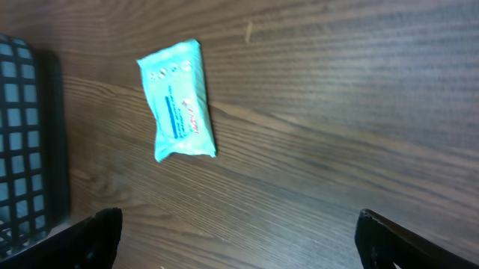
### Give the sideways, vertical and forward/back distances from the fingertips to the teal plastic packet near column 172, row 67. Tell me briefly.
75mm to the left, 25mm up and 209mm forward, gripper frame.

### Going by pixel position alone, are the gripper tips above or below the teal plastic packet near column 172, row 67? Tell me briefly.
The gripper tips appear below the teal plastic packet near column 172, row 67 in the frame.

